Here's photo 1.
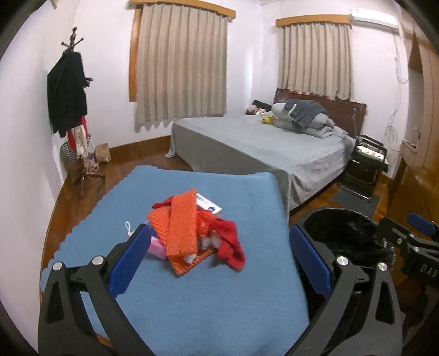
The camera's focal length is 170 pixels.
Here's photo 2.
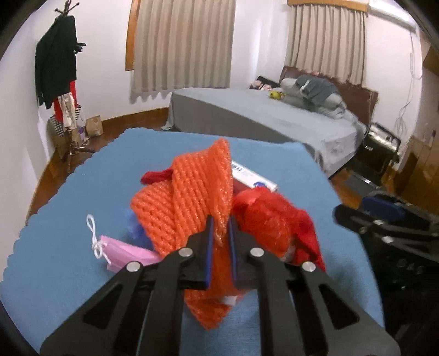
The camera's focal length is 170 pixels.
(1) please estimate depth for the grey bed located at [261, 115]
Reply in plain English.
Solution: The depth is 0.949 m.
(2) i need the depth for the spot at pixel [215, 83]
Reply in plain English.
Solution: The spot at pixel [215, 83] sits about 2.383 m away.
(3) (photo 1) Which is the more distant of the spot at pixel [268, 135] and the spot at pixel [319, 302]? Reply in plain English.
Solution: It's the spot at pixel [268, 135].
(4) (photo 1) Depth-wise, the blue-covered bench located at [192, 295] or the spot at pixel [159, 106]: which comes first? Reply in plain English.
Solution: I'd say the blue-covered bench located at [192, 295].
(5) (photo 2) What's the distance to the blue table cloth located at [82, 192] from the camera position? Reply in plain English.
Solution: The depth is 0.245 m.
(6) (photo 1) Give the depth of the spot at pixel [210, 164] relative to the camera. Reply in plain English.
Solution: Depth: 1.506 m.
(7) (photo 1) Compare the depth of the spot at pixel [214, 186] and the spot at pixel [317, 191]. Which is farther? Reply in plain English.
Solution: The spot at pixel [317, 191].
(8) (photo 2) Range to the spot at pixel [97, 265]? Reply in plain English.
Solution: Close to 0.146 m.
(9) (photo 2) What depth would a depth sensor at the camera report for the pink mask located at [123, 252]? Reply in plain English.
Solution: That's 0.111 m.
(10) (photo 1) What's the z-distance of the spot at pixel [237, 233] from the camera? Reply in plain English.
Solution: It's roughly 0.397 m from the lens.
